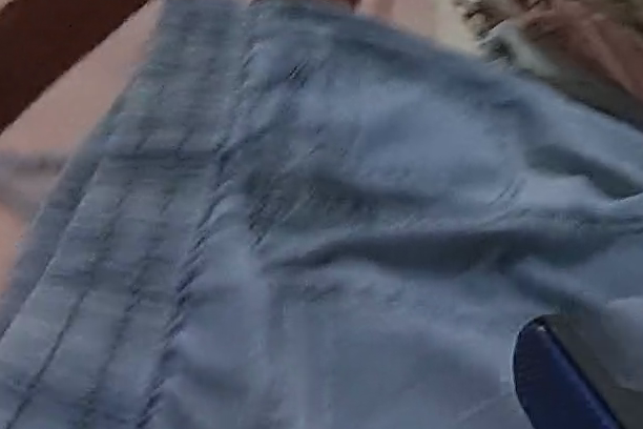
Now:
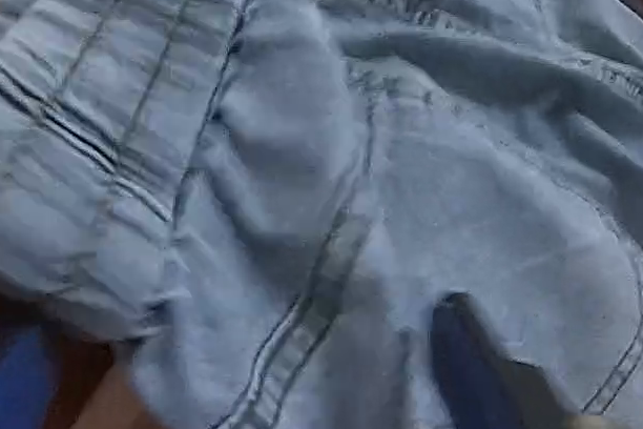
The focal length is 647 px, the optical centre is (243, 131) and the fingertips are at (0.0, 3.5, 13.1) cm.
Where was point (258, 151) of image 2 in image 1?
[206, 376]
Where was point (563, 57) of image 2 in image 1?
[501, 213]
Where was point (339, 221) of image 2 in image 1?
[265, 427]
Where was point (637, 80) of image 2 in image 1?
[577, 212]
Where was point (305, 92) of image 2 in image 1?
[238, 329]
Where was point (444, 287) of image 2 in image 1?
out of view
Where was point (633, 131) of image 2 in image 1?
[582, 258]
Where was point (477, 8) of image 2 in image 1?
[411, 196]
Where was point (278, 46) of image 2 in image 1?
[218, 294]
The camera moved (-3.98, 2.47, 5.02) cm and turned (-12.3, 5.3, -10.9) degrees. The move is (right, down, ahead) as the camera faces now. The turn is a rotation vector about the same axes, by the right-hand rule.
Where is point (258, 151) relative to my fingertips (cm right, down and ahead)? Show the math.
Match in image 1: (206, 376)
Lens distortion: large, but it mostly cancels out here
Corrected for the turn = (206, 376) rotated by (12.3, -5.3, 10.9) degrees = (118, 213)
Shift in x = 118 - 258 = -140 px
Pixels from centre = 118 - 243 = -125 px
Depth = (focal length * move right - pixels from centre * move ahead) / shift = (647 * (-3.98) - (-125) * 5.02) / (-140) = (-2575.06 - (-627.5)) / (-140) = -1947.56 / (-140) = 13.9 cm
Right of the camera = (x - centre x) * depth / focal length = (258 - 243) * 13.9 / 647 = 0.3 cm
Down from the camera = (y - centre y) * depth / focal length = (151 - 131) * 13.9 / 647 = 0.4 cm
From the fingertips = (right, down, depth) - fingertips = (0.3, 0.4, 13.9) - (0.0, 3.5, 13.1) = (0.3, -3.1, 0.8) cm
If I closed now, would that point be between the fingertips? no
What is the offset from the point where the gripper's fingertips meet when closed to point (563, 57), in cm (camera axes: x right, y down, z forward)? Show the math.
Match in image 1: (501, 213)
Lens distortion: too large to triangulate
Depth ≈ 22.8 cm
Right of the camera ≈ 12.4 cm
Down from the camera ≈ -2.9 cm
From the fingertips = (right, down, depth) - fingertips = (12.4, -2.9, 22.8) - (0.0, 3.5, 13.1) = (12.4, -6.4, 9.7) cm
If I closed now, would that point be between the fingertips? no
